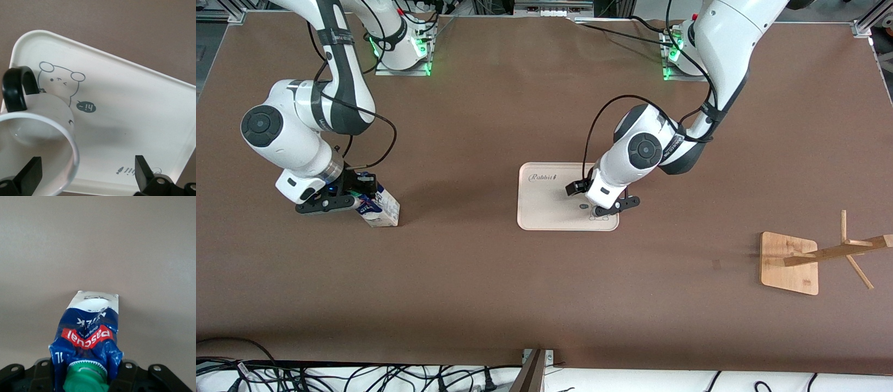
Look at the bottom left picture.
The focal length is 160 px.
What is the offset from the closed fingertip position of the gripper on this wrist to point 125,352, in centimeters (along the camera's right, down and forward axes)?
(6.7, 5.9, 15.6)

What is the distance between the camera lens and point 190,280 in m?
0.305

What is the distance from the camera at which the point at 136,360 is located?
321 mm

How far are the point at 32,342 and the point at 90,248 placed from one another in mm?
219

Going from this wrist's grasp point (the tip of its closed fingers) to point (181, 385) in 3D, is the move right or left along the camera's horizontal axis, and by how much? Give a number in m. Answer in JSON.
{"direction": "right", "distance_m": 0.060}

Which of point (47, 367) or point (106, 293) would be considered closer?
point (47, 367)

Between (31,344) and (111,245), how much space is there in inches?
9.91

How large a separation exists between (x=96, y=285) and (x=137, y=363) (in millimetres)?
180

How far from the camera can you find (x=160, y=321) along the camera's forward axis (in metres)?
0.313

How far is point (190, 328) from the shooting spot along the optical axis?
0.315 m

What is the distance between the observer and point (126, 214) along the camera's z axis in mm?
291

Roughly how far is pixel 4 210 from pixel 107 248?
201 mm

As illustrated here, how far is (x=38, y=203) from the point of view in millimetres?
287

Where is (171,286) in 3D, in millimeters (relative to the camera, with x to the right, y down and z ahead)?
(143, -14, 306)

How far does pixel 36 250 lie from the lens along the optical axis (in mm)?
296

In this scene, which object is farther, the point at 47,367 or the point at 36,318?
the point at 36,318

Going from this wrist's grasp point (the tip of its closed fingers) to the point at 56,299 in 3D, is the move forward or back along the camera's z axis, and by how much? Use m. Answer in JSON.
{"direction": "forward", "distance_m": 0.143}

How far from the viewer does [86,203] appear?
0.945ft

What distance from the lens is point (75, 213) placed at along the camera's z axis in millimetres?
290

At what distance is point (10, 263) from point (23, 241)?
0.048 m

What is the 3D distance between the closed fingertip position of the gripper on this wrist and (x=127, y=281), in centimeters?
17.8

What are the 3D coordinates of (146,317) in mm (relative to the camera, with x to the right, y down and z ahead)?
(96, 47, 312)

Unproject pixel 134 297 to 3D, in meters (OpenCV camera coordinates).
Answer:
(0.072, 0.007, 0.308)

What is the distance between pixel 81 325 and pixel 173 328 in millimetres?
245
